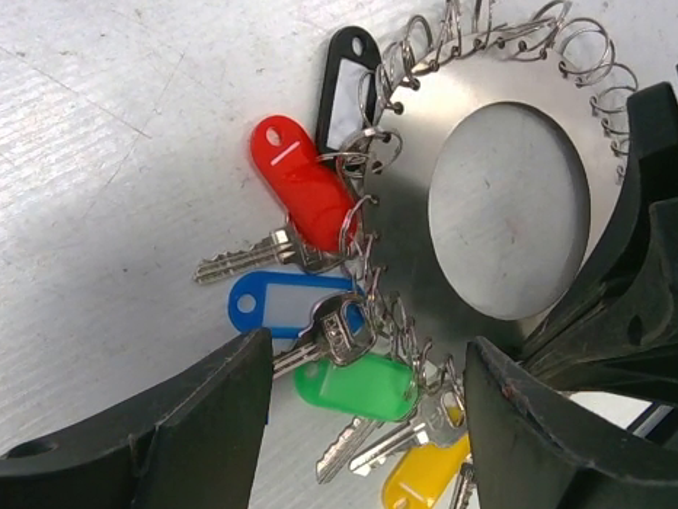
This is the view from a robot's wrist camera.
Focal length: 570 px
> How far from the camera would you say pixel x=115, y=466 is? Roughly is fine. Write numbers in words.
seven centimetres
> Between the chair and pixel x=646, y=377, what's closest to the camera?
not found
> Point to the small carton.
not in the image
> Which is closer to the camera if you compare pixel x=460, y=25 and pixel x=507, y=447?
pixel x=507, y=447
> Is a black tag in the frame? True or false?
true
